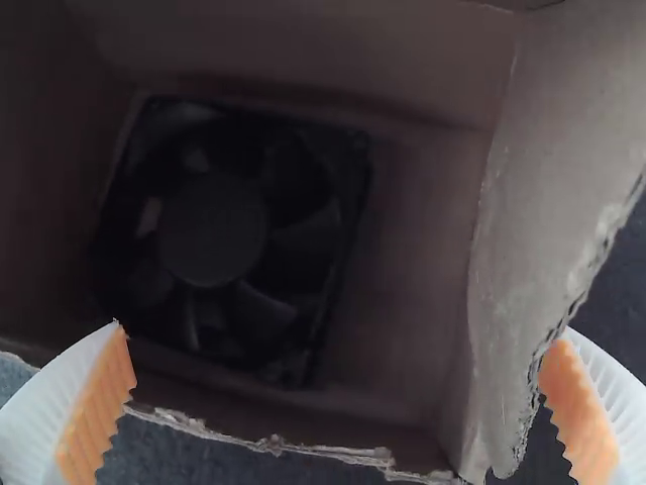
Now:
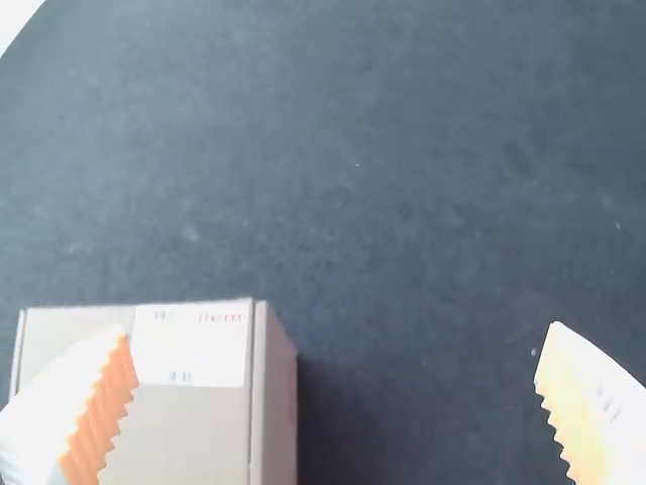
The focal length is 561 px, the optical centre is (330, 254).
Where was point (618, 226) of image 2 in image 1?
out of view
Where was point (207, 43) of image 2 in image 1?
out of view
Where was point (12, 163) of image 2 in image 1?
out of view
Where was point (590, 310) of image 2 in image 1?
out of view
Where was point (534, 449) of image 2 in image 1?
out of view
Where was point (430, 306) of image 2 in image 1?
out of view
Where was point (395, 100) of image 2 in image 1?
out of view
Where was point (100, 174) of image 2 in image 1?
out of view
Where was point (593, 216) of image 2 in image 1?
out of view
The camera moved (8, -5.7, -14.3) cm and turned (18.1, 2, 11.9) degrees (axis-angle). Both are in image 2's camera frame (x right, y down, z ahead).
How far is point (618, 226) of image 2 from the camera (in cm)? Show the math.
In image 1: out of view, so can't triangulate
Depth ≈ 38.1 cm
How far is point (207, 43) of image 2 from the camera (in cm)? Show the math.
In image 1: out of view, so can't triangulate
Depth ≈ 54.5 cm
